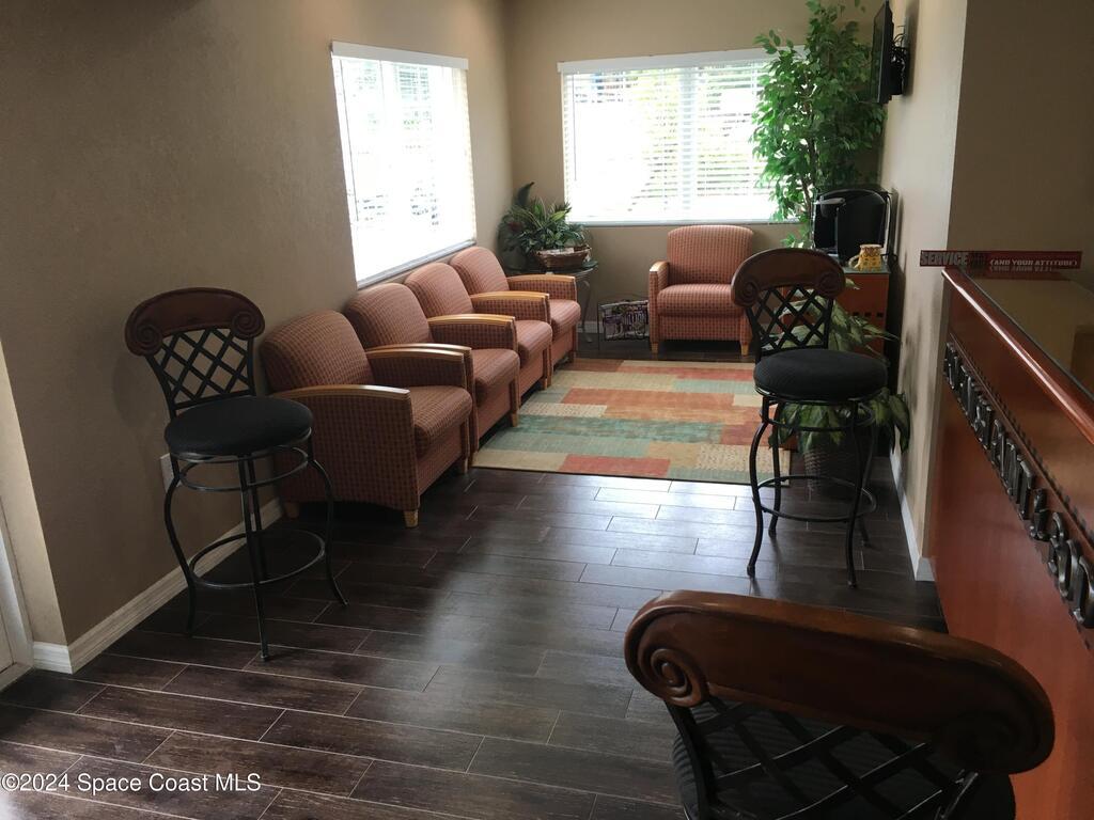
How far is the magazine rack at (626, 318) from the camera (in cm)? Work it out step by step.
Edge pixels: (598, 320), (648, 320)
True size ~ 36.8 cm
Size in the image = 648 - 598 = 50 px
Focal length ~ 920 px
Distance = focal length * true size / size in the image = 920 * 36.8 / 50 = 677.1 cm
